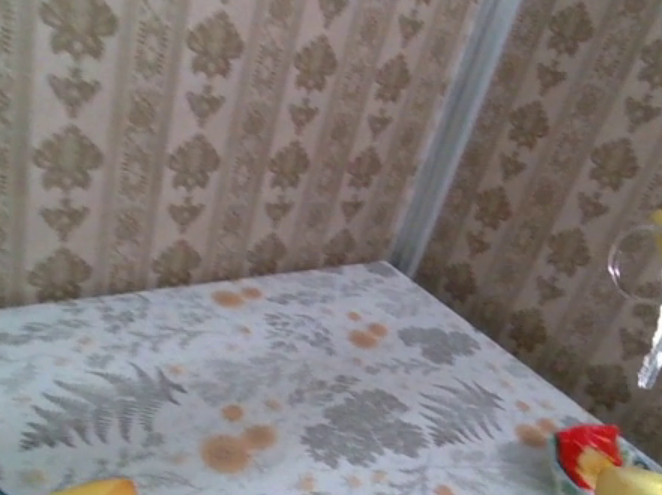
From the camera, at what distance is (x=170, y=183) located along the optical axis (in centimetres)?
69.7

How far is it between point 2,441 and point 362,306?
1.609ft

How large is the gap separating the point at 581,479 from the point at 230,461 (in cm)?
34.8

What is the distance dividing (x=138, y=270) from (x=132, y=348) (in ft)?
0.441

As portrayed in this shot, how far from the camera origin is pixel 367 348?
2.439 ft

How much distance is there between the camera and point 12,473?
445 mm

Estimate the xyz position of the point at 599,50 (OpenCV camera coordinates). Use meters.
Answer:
(0.356, -0.261, 0.775)

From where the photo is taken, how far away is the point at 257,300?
778 millimetres

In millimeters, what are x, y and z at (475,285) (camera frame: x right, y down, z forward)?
(237, 63, 948)

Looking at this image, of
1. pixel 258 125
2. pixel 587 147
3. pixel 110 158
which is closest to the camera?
pixel 110 158

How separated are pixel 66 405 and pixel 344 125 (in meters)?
0.505

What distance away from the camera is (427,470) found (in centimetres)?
57.3

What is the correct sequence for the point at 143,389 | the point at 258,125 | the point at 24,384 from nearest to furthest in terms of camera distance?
the point at 24,384, the point at 143,389, the point at 258,125

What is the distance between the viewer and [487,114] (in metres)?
0.912

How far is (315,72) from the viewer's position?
75.3cm

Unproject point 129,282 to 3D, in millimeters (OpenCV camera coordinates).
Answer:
(-246, 44, 724)

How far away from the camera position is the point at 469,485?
56.8 cm

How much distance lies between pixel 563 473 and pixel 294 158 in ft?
1.654

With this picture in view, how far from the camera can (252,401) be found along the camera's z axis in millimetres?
595

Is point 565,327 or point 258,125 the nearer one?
point 258,125

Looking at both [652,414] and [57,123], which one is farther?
[652,414]

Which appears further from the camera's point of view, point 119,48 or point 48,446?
point 119,48

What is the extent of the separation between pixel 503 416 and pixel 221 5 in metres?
0.567
